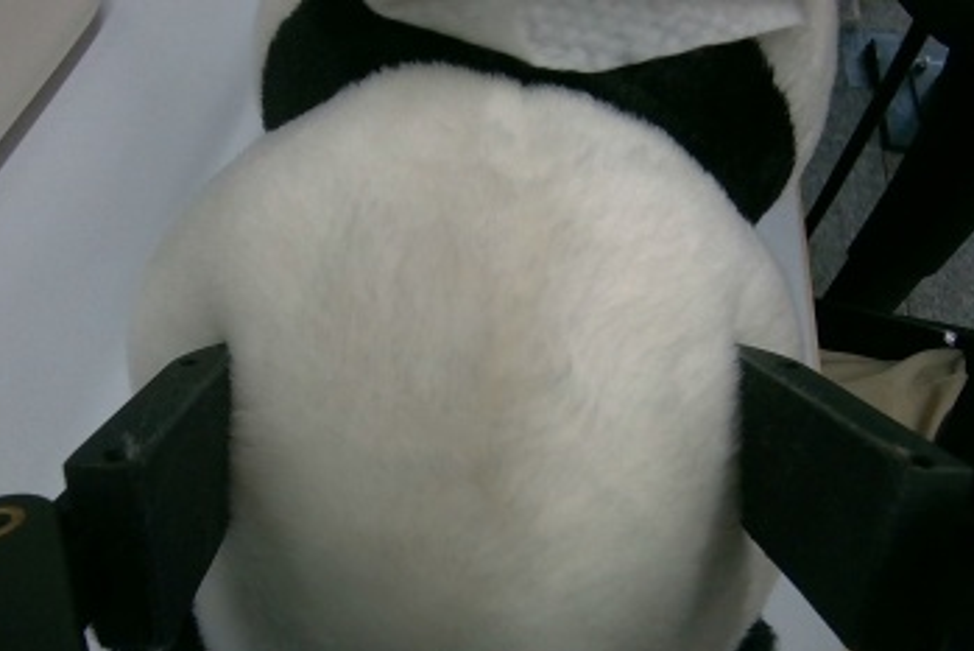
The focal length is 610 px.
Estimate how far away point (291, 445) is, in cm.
8.2
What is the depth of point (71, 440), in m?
0.19
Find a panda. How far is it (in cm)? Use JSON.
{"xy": [470, 266], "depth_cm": 8.2}
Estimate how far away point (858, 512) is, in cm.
6.6
